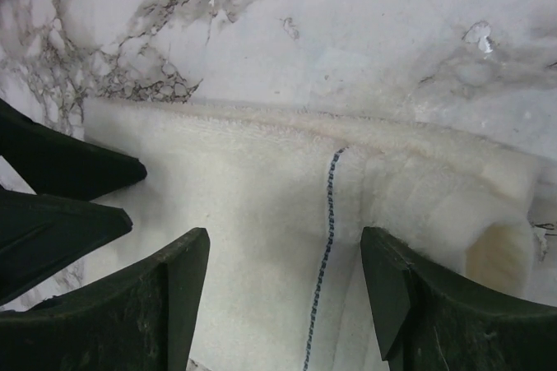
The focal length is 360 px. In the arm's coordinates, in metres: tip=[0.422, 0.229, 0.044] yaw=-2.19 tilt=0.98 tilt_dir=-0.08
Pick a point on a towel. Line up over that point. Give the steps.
Towel: at (283, 187)
Going straight down, the gripper lands at: (313, 226)
Gap right in the picture ≈ -0.017 m
Gap up in the picture ≈ 0.019 m
Picture right, in the arm's axes = (cos(yaw), sin(yaw)) = (cos(-2.19), sin(-2.19)) = (-0.580, -0.814)
Picture up, in the arm's axes = (-sin(yaw), cos(yaw)) = (0.814, -0.580)
Move = gap right * picture right + gap up * picture up = -0.017 * (-0.580, -0.814) + 0.019 * (0.814, -0.580) = (0.025, 0.003) m
New position = tip + move = (0.422, 0.229) + (0.025, 0.003) = (0.447, 0.232) m
Length of the move = sqrt(0.025^2 + 0.003^2) = 0.025 m
Lined up to begin with (within 0.02 m)? 0.025 >= 0.02, so no
